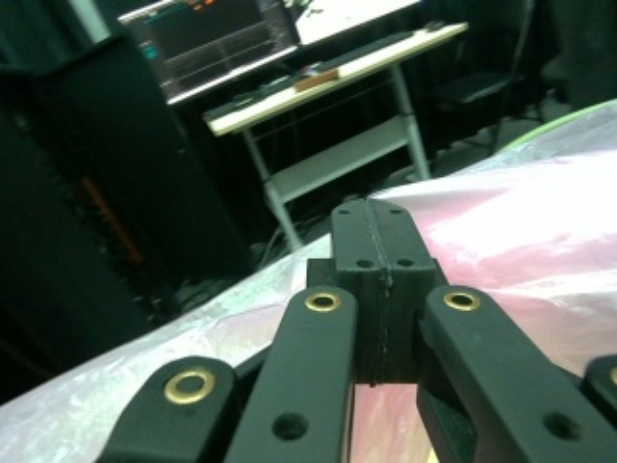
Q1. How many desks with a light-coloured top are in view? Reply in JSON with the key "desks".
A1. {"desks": 1}

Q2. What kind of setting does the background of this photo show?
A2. It shows a dim indoor workspace with a desk and screens.

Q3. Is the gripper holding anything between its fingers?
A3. No, the gripper's fingers are closed together with nothing visible between them.

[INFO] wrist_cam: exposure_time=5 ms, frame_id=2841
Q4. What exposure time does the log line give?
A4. The log line gives an exposure time of 5 ms.

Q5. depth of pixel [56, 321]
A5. That's 1.27 m.

